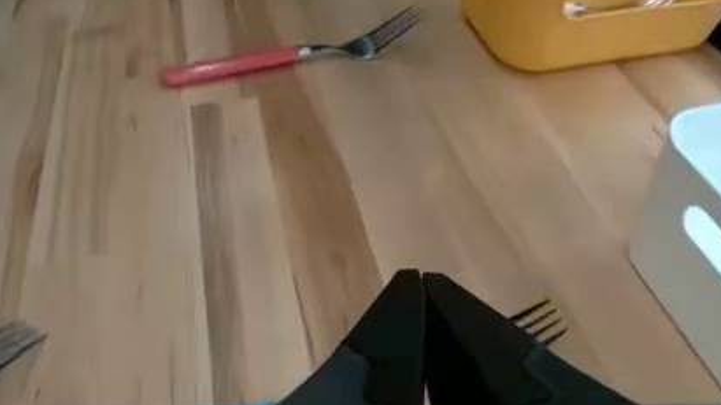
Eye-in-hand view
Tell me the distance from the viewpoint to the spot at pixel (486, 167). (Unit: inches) Around 13.8 inches.
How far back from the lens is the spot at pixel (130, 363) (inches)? Around 10.3 inches.
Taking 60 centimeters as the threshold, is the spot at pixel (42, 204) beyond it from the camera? No.
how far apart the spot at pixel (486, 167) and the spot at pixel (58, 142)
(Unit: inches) Around 10.5 inches.
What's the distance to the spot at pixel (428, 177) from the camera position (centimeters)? Around 34.3 centimeters.
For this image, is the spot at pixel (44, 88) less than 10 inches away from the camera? No.
